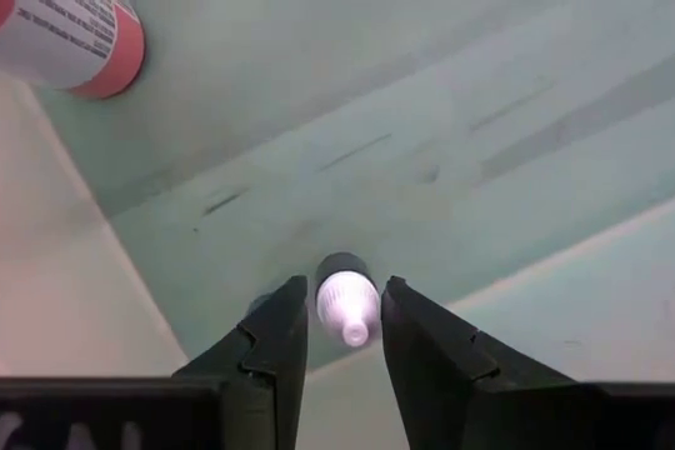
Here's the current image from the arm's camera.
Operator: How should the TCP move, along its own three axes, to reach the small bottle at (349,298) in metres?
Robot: Left: 0.001 meters, up: 0.004 meters, back: 0.006 meters
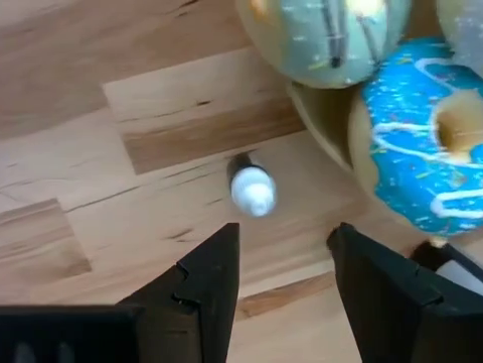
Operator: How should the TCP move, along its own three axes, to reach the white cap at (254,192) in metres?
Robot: Left: 0.013 meters, up: 0.009 meters, forward: 0.021 meters
